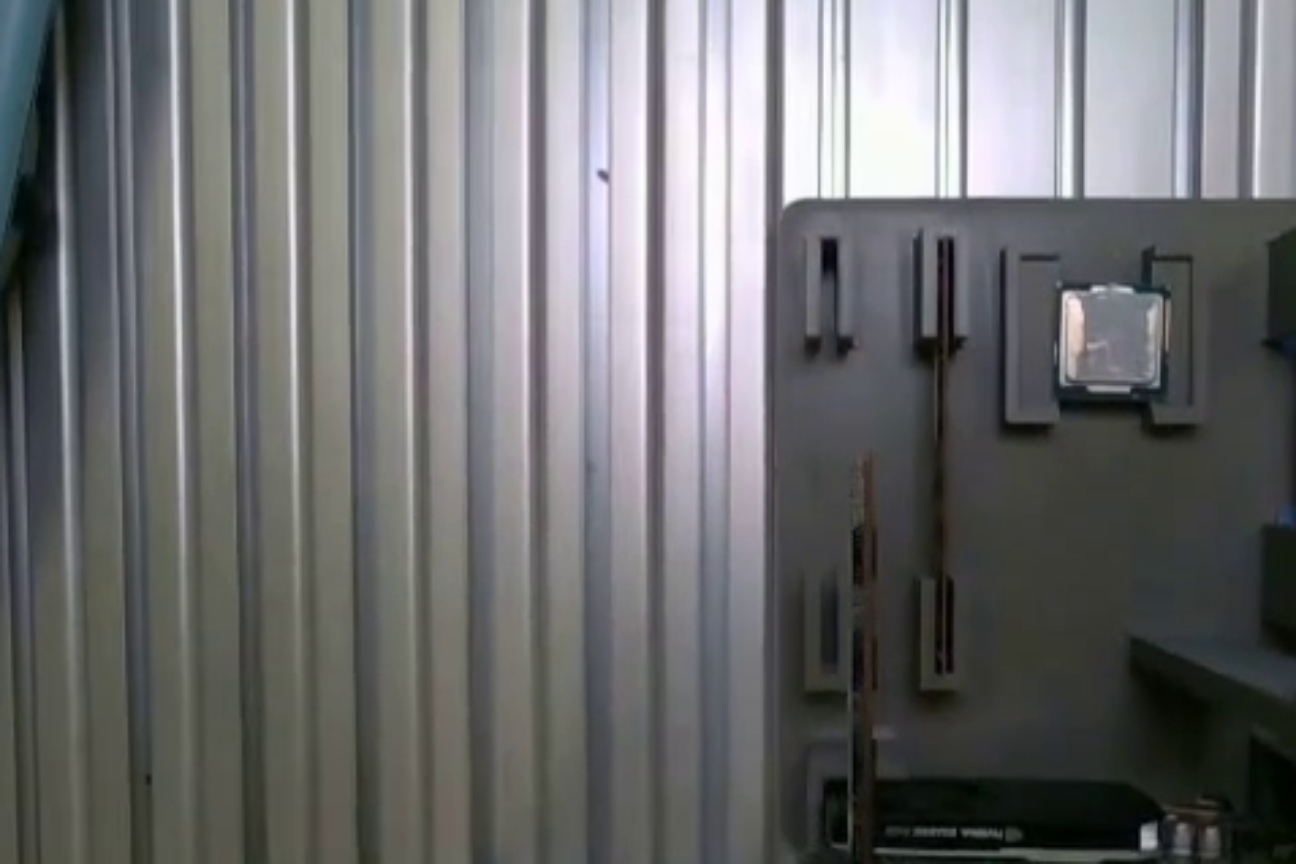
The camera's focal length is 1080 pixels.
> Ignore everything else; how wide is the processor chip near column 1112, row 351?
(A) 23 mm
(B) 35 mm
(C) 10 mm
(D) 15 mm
B
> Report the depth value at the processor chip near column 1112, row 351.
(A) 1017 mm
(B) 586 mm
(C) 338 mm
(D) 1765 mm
C
